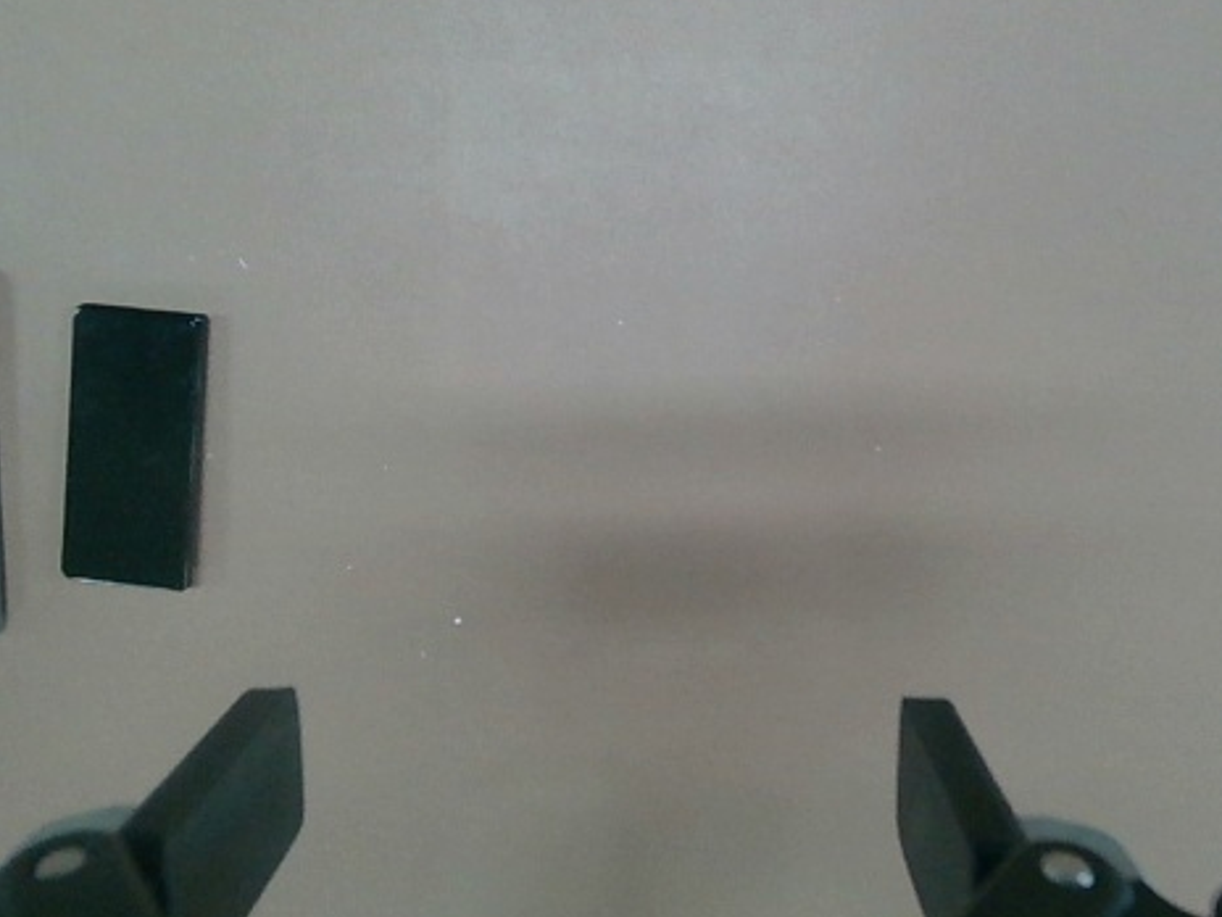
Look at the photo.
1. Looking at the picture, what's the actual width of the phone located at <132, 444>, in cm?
Looks like 7.5 cm.
